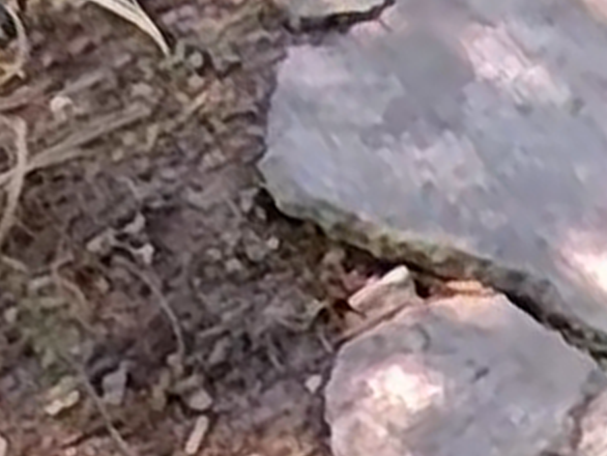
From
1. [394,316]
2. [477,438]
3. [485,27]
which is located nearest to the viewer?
[477,438]

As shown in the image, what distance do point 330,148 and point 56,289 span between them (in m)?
0.26

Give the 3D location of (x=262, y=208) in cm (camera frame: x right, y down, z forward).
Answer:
(-3.5, -1.7, 130.6)

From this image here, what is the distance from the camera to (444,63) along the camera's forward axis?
1.42 metres

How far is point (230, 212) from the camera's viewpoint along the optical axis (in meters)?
1.30

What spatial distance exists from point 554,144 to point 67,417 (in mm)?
481

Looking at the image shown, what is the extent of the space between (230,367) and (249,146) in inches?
8.54

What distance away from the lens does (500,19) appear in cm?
148.2

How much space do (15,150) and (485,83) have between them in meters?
0.44

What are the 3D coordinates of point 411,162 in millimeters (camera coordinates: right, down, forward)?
(93, -57, 1312)

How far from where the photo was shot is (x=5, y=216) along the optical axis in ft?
4.66

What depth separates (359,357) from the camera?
1.21 meters

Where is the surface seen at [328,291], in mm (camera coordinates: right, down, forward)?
(21, 53, 1268)

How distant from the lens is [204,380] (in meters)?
1.23

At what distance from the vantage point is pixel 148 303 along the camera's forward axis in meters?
1.29

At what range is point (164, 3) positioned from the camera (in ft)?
5.07

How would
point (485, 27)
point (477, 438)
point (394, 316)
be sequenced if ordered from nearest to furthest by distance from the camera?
point (477, 438) → point (394, 316) → point (485, 27)

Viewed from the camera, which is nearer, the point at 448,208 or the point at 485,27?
the point at 448,208

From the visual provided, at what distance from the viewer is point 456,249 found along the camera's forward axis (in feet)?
4.10

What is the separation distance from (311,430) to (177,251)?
211mm

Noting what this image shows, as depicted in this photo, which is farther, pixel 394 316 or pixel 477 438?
pixel 394 316

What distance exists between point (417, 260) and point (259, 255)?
0.13m
